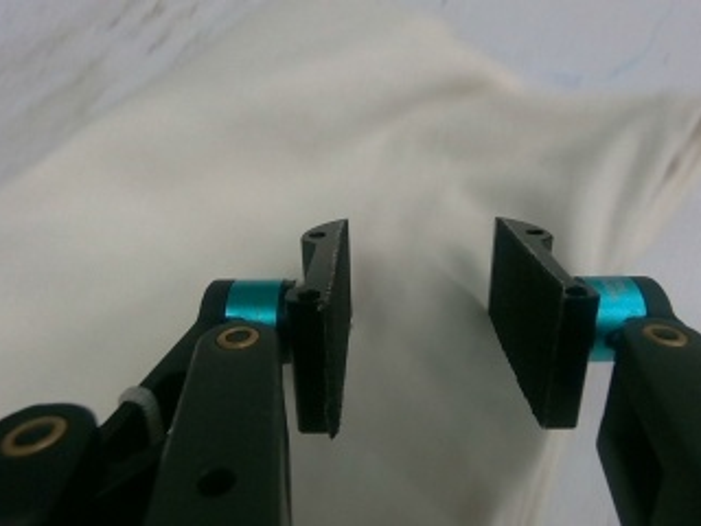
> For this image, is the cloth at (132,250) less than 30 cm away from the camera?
Yep.
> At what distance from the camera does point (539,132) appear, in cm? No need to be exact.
Approximately 16 cm.
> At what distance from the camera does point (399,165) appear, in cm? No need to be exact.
Approximately 15 cm.
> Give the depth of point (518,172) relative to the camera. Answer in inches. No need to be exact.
Approximately 6 in.
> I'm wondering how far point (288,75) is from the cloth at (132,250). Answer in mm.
Approximately 81 mm.
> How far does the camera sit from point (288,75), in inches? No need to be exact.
Approximately 7 in.
